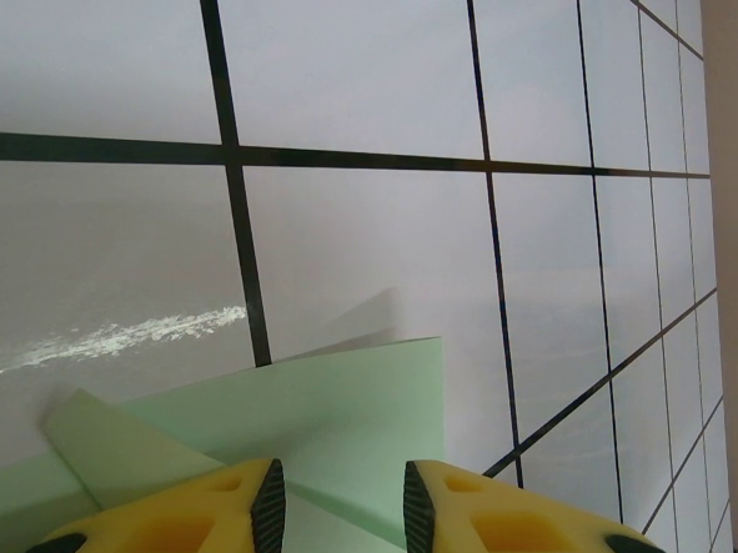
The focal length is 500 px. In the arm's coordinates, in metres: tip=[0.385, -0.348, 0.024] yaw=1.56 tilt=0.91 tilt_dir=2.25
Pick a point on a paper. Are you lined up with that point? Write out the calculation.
Paper: pixel (339, 412)
Going straight down, the gripper lands at: (293, 467)
Offset right in the picture ≈ 0.014 m
Offset up in the picture ≈ 0.010 m
Picture right, in the arm's axes = (cos(yaw), sin(yaw)) = (cos(1.56), sin(1.56)) = (0.011, 1.000)
Picture up, in the arm's axes = (-sin(yaw), cos(yaw)) = (-1.000, 0.011)
Move = offset right × picture right + offset up × picture up = 0.014 × (0.011, 1.000) + 0.010 × (-1.000, 0.011) = (-0.010, 0.014) m
Goal = tip + move = (0.385, -0.348) + (-0.010, 0.014) = (0.375, -0.334) m
Length of the move = √((-0.010)² + 0.014²) = 0.017 m
Lined up (within 0.02 m)? 0.017 < 0.02, so yes
